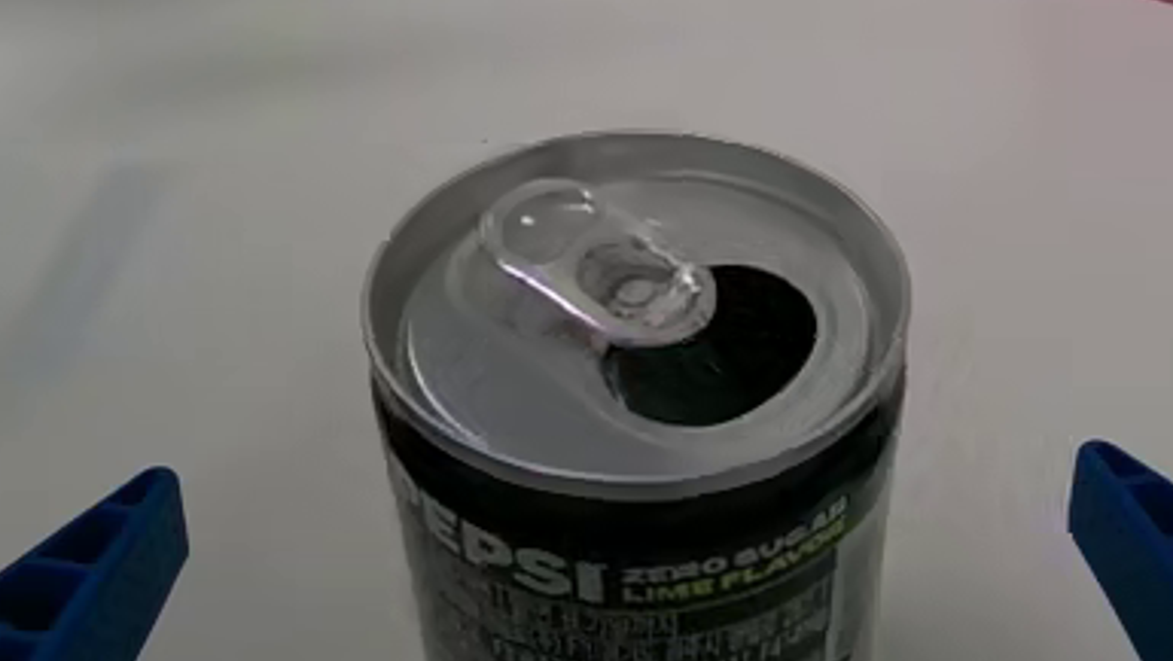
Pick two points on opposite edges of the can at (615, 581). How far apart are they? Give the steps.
True size ≈ 4.6 cm
Endpoints: (408, 569), (876, 598)
Apparent size = √((876 − 408)² + (598 − 569)²) = 469 px
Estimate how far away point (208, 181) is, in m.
0.314
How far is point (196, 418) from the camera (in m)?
0.241
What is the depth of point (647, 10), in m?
0.392
